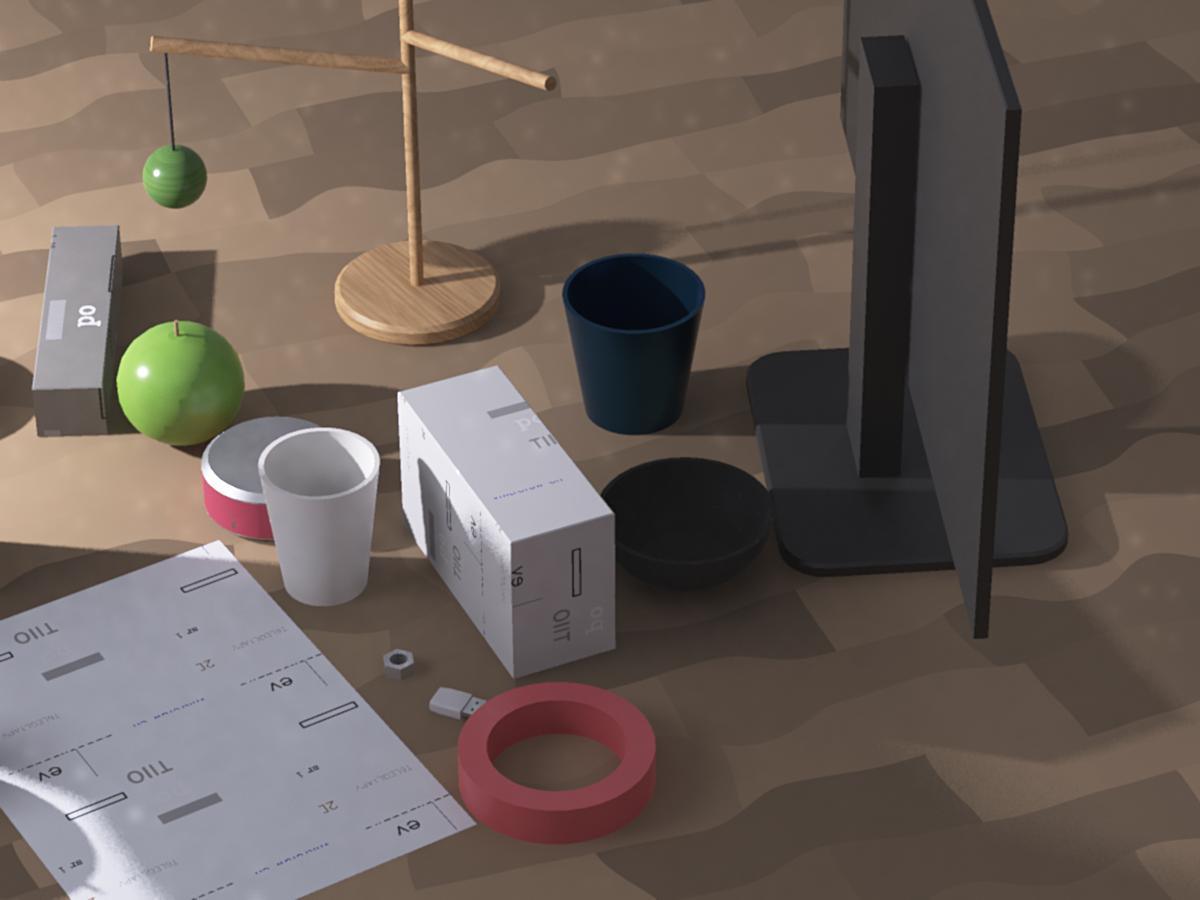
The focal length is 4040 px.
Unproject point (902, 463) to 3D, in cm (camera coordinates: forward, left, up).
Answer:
(241.3, -18.1, -0.8)

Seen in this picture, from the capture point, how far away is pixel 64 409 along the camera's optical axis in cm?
244.6

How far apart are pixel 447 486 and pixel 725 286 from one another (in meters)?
0.36

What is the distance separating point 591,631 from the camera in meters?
2.27

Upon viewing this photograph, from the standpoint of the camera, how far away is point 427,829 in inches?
85.26

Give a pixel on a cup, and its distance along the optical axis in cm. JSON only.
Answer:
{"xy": [633, 338], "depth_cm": 239.8}

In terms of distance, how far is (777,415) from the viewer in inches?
96.59

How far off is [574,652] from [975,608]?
24.8 cm

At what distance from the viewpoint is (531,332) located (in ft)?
8.35

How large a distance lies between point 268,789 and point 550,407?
385mm

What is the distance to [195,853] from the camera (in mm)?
2151

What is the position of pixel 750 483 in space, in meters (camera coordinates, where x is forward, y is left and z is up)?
(2.350, -0.088, -0.019)

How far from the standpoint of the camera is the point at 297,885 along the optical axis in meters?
2.13

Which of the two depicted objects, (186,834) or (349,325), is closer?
(186,834)

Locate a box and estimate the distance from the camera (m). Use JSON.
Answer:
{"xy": [78, 331], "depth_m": 2.485}

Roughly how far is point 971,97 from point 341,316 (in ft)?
1.98

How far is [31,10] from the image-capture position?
2.88 m

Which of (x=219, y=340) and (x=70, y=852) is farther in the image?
(x=219, y=340)

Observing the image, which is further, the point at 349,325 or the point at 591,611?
the point at 349,325
